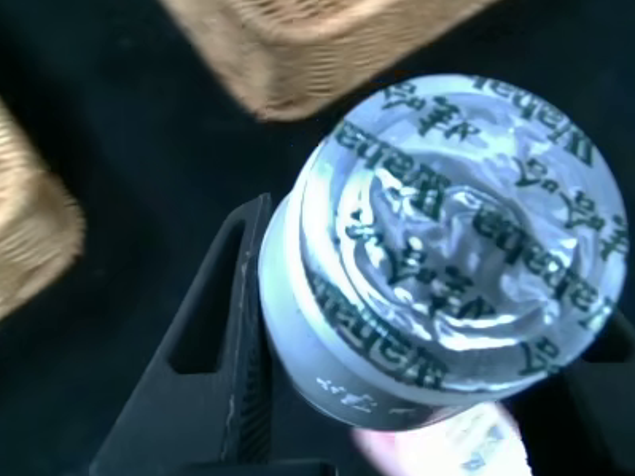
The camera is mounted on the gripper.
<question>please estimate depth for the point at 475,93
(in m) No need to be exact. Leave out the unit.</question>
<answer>0.07</answer>
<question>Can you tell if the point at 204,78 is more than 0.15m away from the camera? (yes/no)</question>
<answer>yes</answer>
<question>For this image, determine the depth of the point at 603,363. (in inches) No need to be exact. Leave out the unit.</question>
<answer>3</answer>
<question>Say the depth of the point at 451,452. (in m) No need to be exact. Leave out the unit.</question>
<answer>0.20</answer>
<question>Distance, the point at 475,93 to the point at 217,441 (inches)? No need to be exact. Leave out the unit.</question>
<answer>2</answer>
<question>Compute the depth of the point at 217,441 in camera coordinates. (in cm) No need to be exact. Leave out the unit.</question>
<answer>7</answer>
